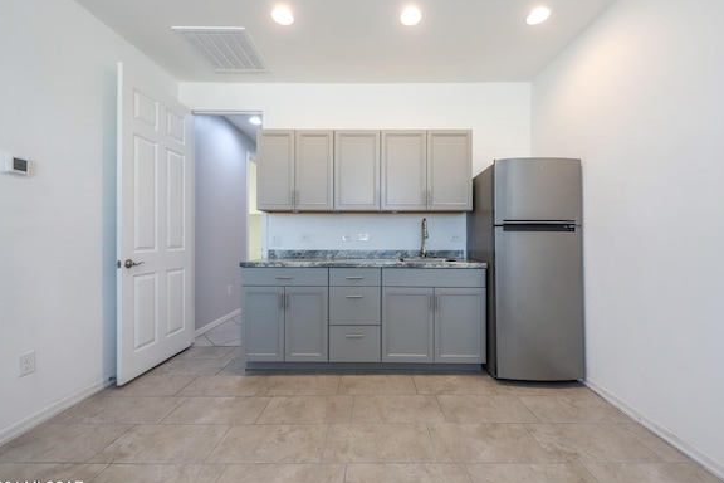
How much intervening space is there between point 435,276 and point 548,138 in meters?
1.68

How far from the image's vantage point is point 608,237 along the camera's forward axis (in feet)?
6.47

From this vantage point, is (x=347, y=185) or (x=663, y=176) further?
(x=347, y=185)

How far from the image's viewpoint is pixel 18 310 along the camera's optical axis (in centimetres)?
178

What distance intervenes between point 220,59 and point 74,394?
281 centimetres

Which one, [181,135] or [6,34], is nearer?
[6,34]

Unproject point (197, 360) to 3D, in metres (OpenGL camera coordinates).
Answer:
(-1.50, -1.10, -2.79)

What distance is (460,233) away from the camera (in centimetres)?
297

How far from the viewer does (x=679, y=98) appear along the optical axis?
1.51m

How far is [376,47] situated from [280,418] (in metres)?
2.87

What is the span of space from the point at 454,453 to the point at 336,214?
2209 millimetres

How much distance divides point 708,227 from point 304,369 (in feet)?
9.00

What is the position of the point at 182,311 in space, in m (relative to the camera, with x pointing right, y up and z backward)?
(-1.72, -0.68, -2.94)

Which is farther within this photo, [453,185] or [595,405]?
[453,185]

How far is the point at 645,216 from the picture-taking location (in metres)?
1.71

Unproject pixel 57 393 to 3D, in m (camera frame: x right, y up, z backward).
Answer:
(-1.93, -0.97, -1.97)

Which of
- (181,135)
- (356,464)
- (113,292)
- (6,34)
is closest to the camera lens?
(356,464)

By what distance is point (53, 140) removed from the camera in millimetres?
1983

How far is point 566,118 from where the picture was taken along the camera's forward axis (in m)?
2.42

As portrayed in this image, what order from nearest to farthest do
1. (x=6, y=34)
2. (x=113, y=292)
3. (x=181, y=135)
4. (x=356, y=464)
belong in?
(x=356, y=464), (x=6, y=34), (x=113, y=292), (x=181, y=135)

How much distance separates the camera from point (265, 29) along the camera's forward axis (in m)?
2.30

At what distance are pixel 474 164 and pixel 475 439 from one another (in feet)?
8.04

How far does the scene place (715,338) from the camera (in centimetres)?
134
